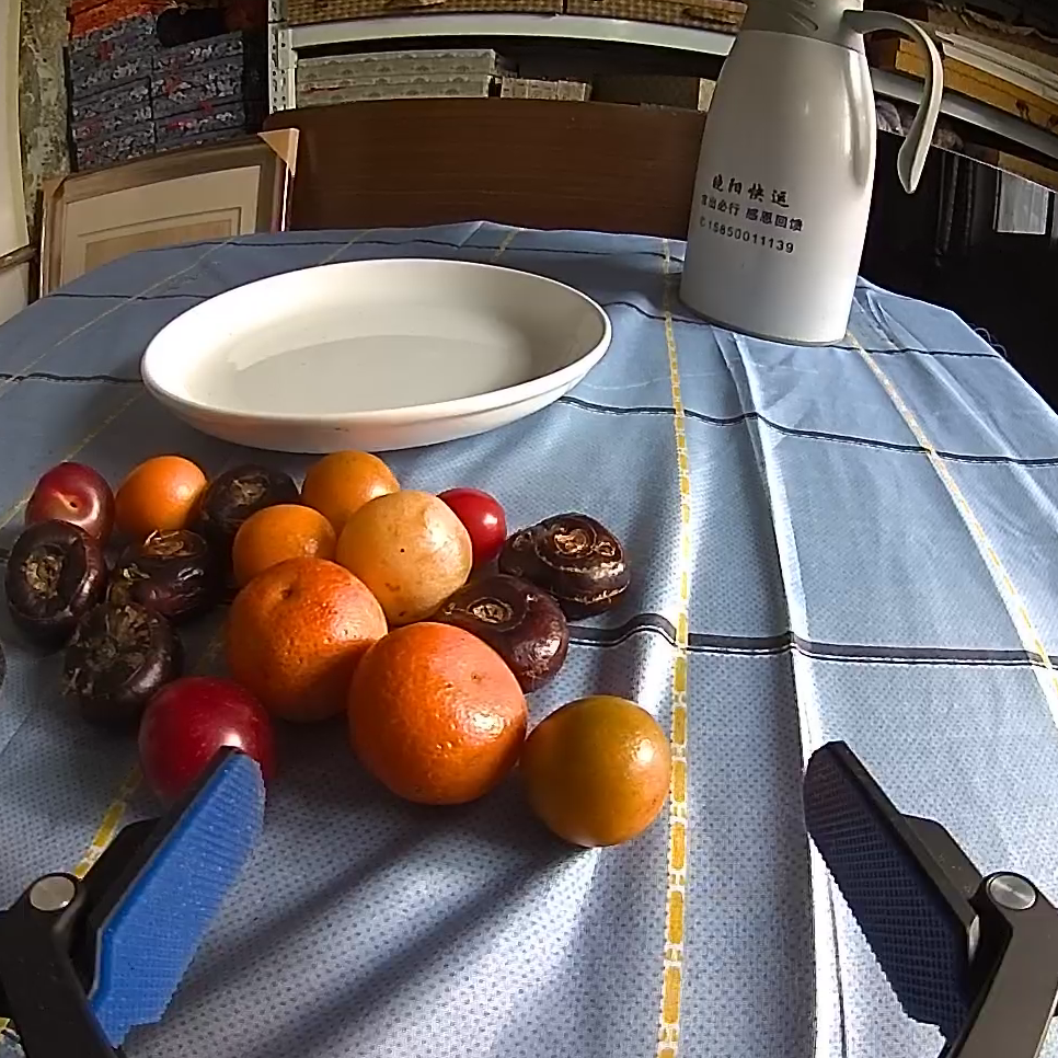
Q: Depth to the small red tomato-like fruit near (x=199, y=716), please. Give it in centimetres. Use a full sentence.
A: The distance from the camera to the small red tomato-like fruit near (x=199, y=716) is 14.5 centimetres.
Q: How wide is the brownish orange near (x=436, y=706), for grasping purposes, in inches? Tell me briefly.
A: For the brownish orange near (x=436, y=706), the width is 1.7 inches.
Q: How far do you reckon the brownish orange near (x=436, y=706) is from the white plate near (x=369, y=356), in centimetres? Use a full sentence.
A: Taking depth into account, the brownish orange near (x=436, y=706) and the white plate near (x=369, y=356) are 28.4 centimetres apart.
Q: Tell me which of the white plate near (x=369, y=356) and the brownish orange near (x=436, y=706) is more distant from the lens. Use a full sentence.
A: Between the brownish orange near (x=436, y=706) and the white plate near (x=369, y=356), the one that lies farther from the camera is the white plate.
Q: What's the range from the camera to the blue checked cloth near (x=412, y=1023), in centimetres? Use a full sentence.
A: The camera is separated from the blue checked cloth near (x=412, y=1023) by 11.9 centimetres.
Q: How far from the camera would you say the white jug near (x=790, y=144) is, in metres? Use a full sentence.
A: The z-distance from the camera to the white jug near (x=790, y=144) is 0.375 metres.
